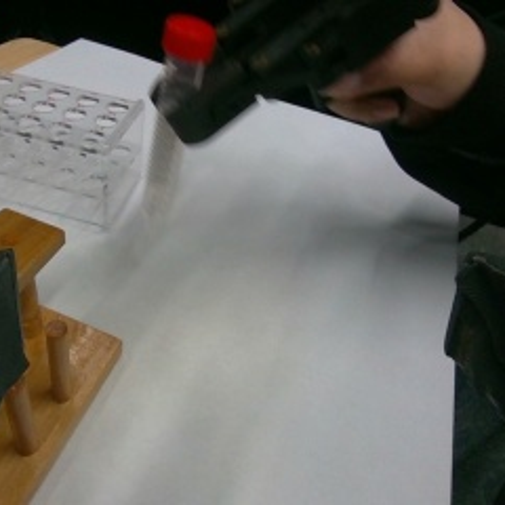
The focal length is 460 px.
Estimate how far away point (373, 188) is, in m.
0.44
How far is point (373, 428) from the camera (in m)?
0.26
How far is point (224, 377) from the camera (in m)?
0.27
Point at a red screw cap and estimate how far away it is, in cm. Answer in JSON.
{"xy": [190, 32], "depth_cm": 18.6}
